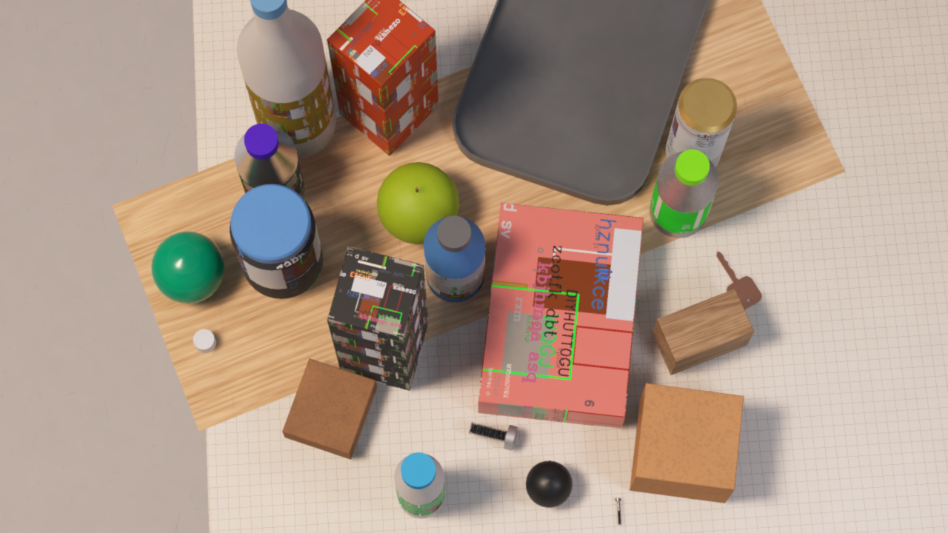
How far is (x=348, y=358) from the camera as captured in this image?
1.839m

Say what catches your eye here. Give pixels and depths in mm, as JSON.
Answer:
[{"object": "bottle", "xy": [420, 485], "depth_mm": 1751}, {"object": "box", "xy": [686, 443], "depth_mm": 1817}]

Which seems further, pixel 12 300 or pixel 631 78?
pixel 12 300

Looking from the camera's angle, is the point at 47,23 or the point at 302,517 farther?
the point at 47,23

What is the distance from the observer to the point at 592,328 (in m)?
1.868

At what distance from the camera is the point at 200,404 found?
190.0 cm

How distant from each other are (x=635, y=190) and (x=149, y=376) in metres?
1.114

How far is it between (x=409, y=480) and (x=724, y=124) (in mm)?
428

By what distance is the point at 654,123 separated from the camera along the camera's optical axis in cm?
197.5

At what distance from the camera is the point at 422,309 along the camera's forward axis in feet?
5.980

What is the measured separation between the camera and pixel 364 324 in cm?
171.7

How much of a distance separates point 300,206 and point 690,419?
396 mm

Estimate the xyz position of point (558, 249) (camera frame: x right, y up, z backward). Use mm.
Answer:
(78, 15, -1889)

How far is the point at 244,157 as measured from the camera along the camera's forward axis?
6.056ft

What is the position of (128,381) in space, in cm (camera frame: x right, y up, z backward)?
(-48.2, -16.1, -284.9)

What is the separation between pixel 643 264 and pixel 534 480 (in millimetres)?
242

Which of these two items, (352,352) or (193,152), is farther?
(193,152)

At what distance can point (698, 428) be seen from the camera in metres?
1.820
